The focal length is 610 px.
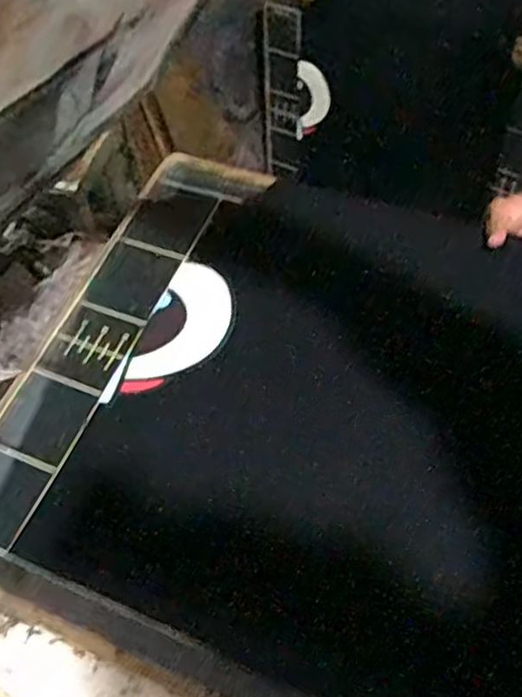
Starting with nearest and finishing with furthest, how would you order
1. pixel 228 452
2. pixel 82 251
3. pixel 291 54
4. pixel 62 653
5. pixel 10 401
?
1. pixel 62 653
2. pixel 228 452
3. pixel 10 401
4. pixel 82 251
5. pixel 291 54

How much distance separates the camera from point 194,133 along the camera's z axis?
2.093 metres

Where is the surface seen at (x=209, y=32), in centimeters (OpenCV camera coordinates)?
(-12.1, -79.3, 194.3)

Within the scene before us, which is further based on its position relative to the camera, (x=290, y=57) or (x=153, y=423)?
(x=290, y=57)

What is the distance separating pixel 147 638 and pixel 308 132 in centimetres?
173.2

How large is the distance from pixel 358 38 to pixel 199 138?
54.1 cm

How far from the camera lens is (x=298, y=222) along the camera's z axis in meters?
0.794

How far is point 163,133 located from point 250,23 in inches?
14.16

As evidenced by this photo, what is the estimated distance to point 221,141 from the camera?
210.9cm

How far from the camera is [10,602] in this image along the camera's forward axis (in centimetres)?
60.4

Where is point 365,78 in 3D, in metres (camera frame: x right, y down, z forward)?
(0.301, -0.692, 1.906)

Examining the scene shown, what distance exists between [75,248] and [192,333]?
0.320m

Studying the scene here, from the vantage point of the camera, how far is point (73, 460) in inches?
26.88

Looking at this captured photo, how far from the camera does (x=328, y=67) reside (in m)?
1.927

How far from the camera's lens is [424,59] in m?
1.808

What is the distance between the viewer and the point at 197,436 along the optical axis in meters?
0.684

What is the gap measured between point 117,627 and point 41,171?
0.681 metres

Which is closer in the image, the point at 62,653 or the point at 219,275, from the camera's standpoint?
the point at 62,653

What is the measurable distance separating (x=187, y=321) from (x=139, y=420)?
133mm

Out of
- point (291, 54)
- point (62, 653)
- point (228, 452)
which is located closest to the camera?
point (62, 653)

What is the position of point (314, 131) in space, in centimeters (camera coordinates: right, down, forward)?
(17.2, -59.8, 203.7)

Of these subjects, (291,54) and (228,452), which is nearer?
(228,452)

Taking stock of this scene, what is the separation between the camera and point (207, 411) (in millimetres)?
699
